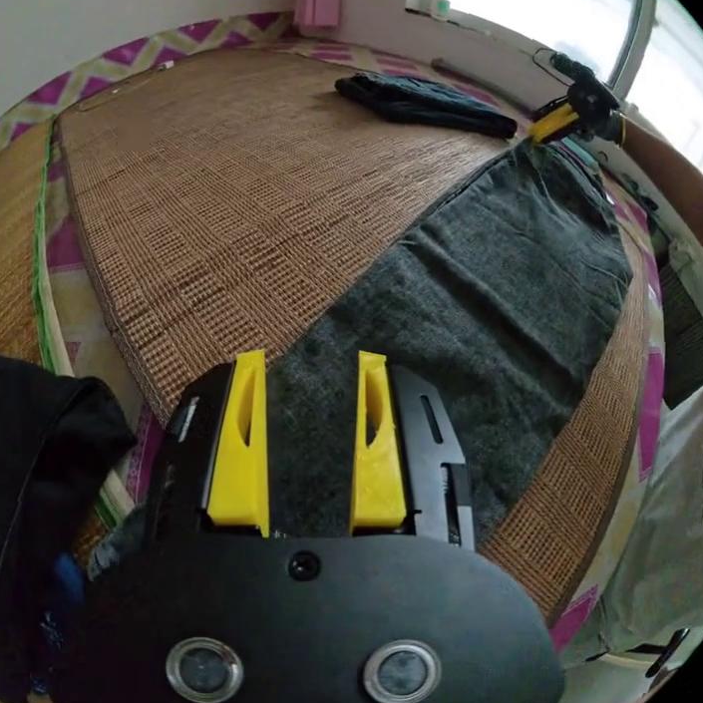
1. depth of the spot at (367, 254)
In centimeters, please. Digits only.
32.3
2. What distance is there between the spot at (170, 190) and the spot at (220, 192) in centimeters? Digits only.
9.1
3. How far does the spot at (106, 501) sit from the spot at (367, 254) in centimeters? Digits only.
35.9
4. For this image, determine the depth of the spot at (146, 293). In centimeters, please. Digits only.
25.3
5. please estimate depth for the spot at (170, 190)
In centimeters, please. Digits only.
33.2
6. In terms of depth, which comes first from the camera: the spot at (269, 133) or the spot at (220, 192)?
spot at (220, 192)
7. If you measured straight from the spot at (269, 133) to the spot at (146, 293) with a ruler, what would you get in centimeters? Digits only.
41.9
